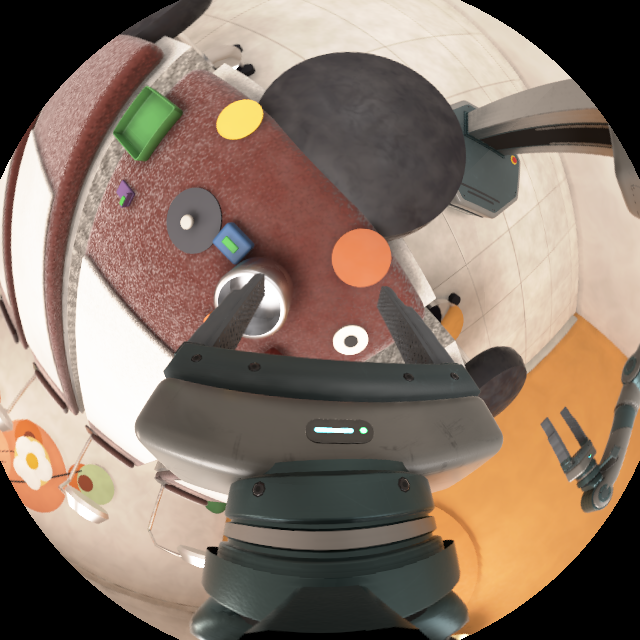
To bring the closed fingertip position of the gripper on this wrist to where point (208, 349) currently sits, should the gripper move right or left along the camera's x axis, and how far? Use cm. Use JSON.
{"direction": "left", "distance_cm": 4.8}

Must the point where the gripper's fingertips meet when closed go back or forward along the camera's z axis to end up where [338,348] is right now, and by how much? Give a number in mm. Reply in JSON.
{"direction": "forward", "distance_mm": 214}

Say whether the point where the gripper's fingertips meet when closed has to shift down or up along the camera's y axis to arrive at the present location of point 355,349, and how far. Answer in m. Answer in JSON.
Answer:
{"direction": "down", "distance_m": 0.089}

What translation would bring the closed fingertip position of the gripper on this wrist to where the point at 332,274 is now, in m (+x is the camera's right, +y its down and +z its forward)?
(0.018, -0.047, 0.143)

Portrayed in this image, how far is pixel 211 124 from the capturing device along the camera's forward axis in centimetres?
20.7

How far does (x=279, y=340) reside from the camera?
0.42 metres

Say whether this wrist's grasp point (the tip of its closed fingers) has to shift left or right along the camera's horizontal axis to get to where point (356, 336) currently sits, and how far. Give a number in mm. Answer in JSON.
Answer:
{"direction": "right", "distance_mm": 68}

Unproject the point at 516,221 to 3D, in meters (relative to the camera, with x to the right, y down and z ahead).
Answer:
(1.296, -0.650, 0.843)

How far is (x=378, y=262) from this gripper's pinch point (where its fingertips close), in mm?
171

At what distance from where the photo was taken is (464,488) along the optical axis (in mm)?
1188

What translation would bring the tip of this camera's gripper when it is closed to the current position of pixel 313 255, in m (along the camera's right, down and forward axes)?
(-0.013, -0.076, 0.127)

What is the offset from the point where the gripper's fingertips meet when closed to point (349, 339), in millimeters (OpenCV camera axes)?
(55, 67, 199)

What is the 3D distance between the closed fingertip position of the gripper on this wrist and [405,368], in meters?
0.14

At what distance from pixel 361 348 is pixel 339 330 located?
65 mm

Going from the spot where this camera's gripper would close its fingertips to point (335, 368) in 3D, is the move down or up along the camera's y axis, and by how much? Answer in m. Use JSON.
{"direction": "down", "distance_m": 0.047}

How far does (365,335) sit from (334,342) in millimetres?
63

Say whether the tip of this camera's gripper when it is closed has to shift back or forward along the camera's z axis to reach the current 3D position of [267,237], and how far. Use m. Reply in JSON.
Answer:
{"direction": "forward", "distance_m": 0.110}

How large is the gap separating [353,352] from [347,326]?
0.213ft

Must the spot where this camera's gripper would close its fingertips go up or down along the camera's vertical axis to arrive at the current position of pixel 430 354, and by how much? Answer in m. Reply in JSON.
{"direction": "down", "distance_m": 0.049}

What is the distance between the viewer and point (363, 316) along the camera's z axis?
389mm
